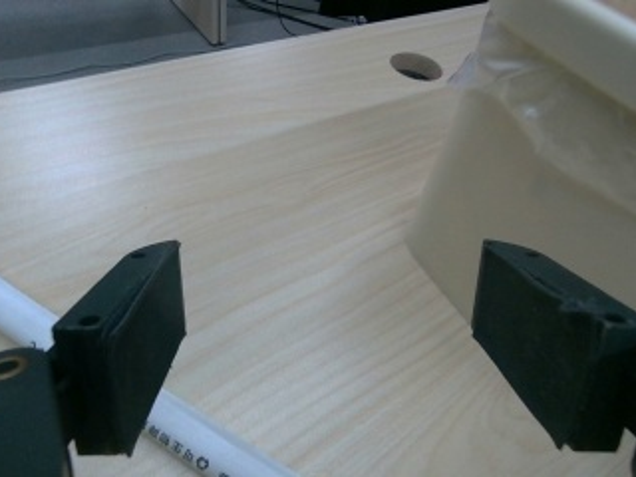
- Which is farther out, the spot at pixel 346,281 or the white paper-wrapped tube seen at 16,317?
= spot at pixel 346,281
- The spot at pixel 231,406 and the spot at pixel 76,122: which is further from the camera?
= spot at pixel 76,122
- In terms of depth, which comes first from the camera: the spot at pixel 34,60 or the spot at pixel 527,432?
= spot at pixel 527,432
